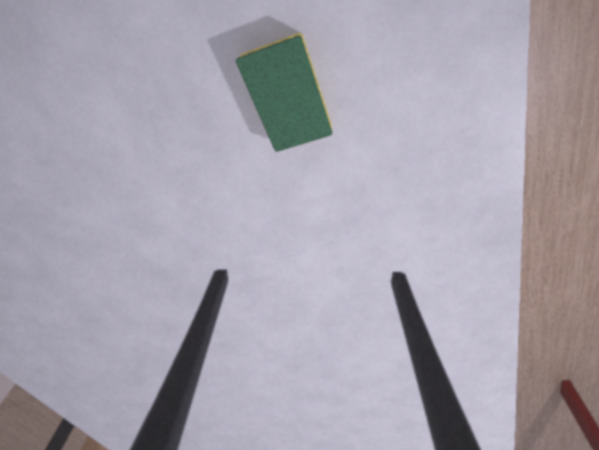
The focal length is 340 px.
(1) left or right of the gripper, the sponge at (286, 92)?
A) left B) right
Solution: A
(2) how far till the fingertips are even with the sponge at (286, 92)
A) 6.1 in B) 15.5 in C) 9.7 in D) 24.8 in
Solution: C
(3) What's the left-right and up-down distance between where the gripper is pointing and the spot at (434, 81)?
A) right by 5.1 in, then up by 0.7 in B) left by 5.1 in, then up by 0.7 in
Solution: A
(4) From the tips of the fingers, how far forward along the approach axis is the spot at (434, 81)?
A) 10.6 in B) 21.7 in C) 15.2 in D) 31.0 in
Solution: A
